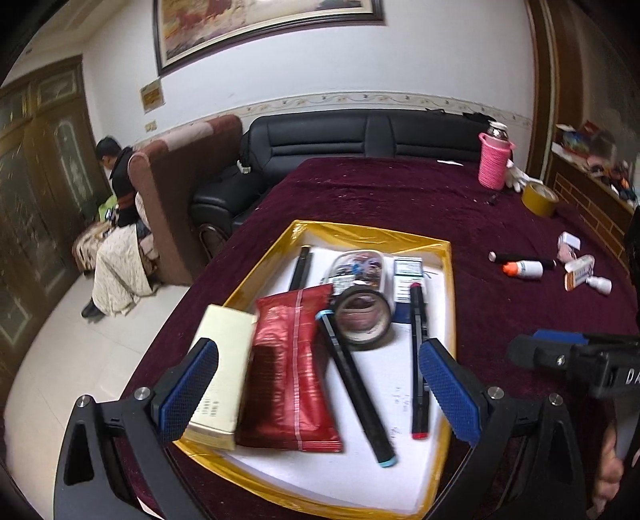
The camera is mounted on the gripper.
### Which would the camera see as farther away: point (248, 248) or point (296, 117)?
Point (296, 117)

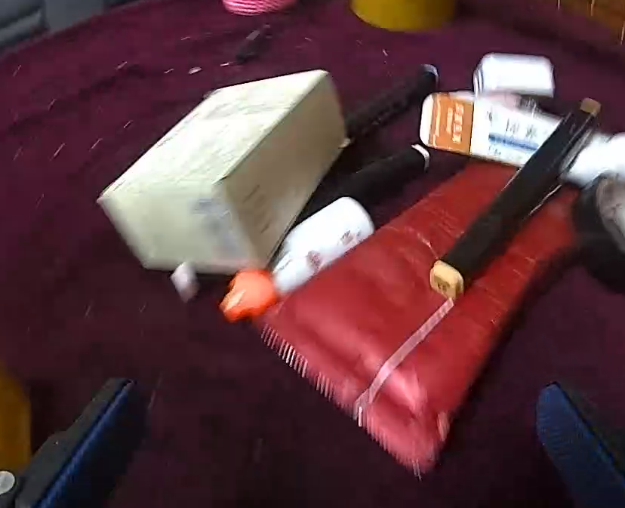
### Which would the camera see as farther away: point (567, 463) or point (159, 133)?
Point (159, 133)

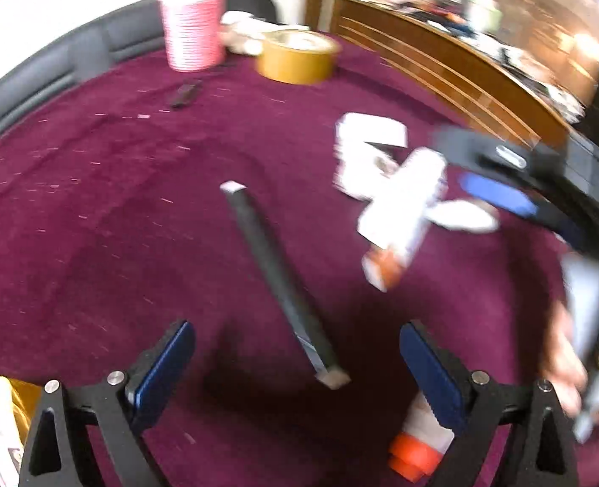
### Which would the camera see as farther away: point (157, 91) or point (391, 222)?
Point (157, 91)

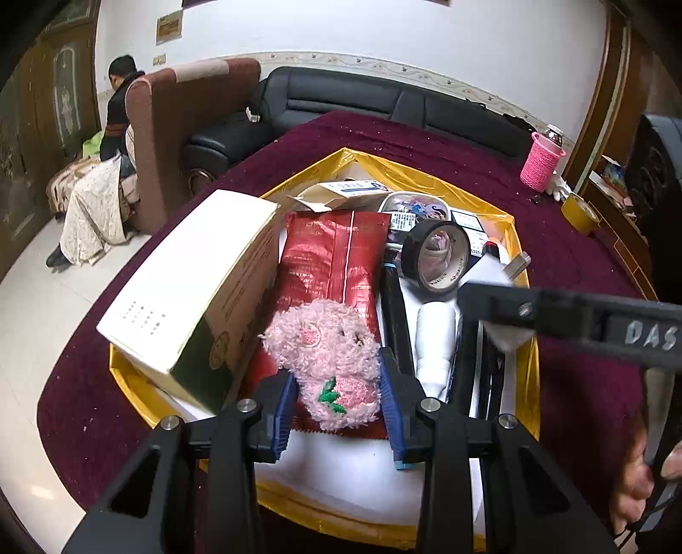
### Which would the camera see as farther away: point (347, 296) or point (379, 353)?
Point (347, 296)

